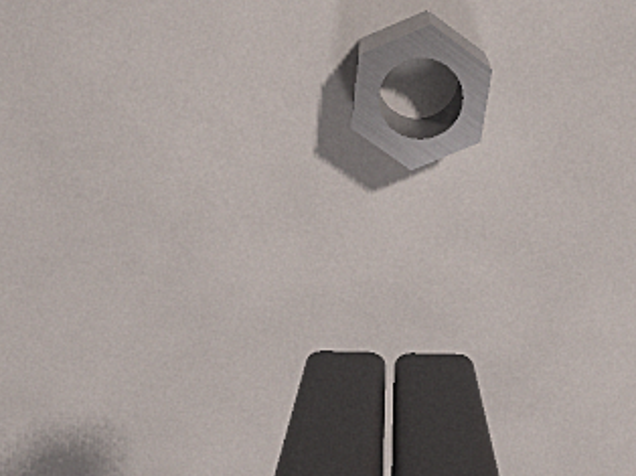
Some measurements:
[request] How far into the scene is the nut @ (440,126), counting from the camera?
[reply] Around 19.6 cm
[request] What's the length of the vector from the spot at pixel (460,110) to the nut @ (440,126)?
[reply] Around 0.7 cm
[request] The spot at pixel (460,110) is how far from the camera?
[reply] Around 19.0 cm
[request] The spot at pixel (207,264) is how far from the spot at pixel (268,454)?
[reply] Around 5.2 cm
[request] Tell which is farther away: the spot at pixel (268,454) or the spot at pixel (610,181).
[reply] The spot at pixel (268,454)
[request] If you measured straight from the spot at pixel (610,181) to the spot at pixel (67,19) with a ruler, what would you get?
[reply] Around 11.8 cm
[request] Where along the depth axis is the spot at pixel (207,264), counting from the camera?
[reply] Around 22.1 cm
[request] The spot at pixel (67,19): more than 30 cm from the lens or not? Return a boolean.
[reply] False
